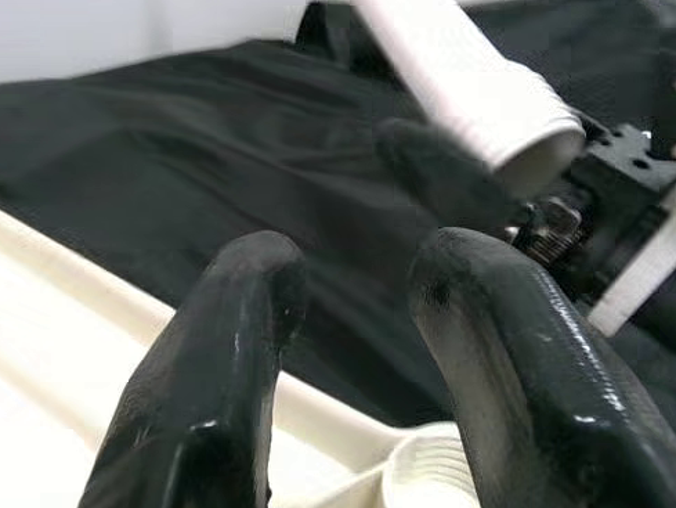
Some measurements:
**Is pixel (44, 154) nearer to the point the photo was taken from than pixel (6, 396)?**
no

**Depth estimate for pixel (49, 53), please. [mm]**
around 471 millimetres

**What's the range from the camera to pixel (455, 24), in mm?**
around 215 millimetres

